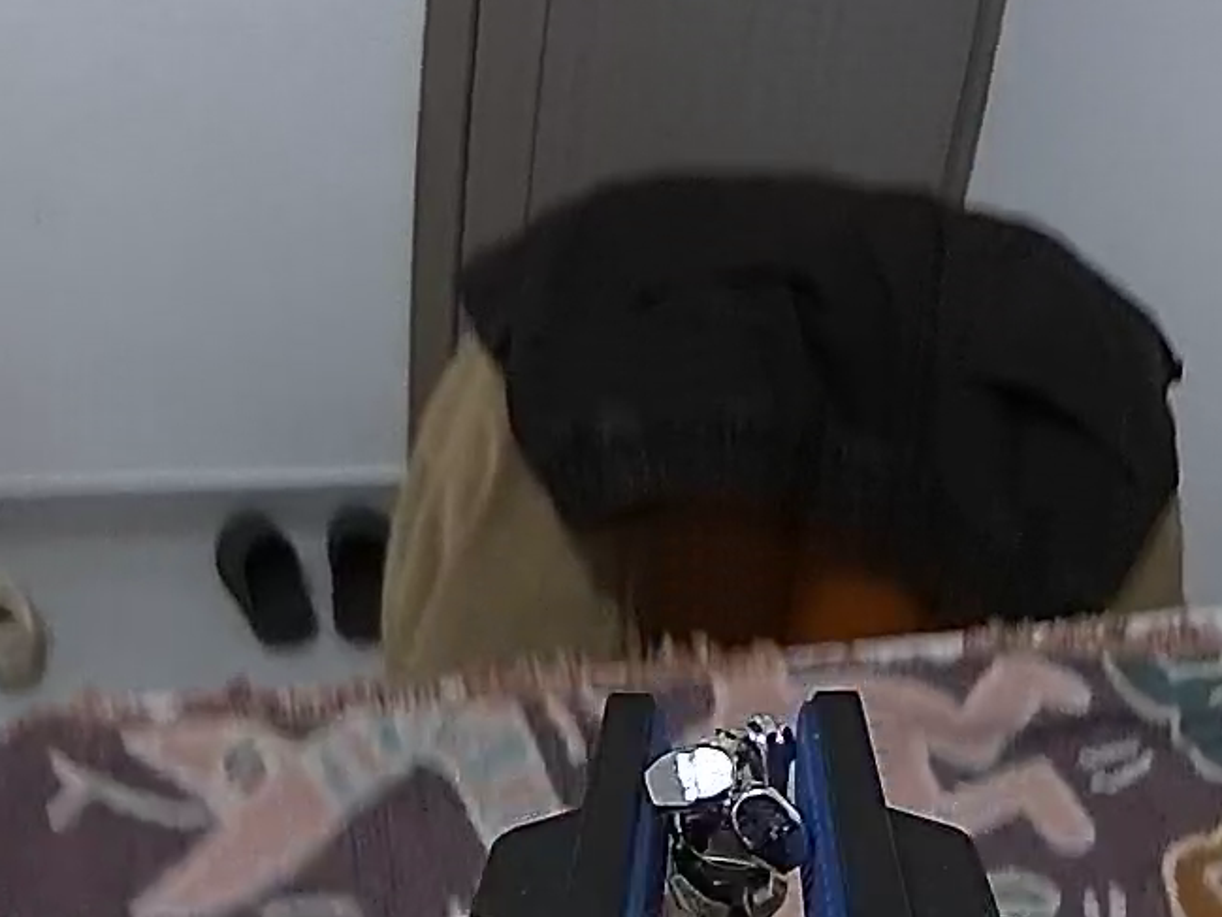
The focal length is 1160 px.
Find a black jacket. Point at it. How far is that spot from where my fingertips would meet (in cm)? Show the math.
Where the fingertips would meet: at (721, 728), depth ≈ 13.1 cm
Black jacket: at (906, 370), depth ≈ 73.3 cm
Forward = object depth − fingertip depth = 73.3 − 13.1 = 60.2 cm
Right of the fingertips ≈ 11.7 cm
Down from the fingertips ≈ -7.1 cm
Straight-line distance = √(forward² + right² + down²) = √(60.2² + 11.7² + (-7.1)²) = 61.7 cm
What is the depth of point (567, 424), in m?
0.65
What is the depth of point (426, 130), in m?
1.57
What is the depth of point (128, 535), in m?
1.73
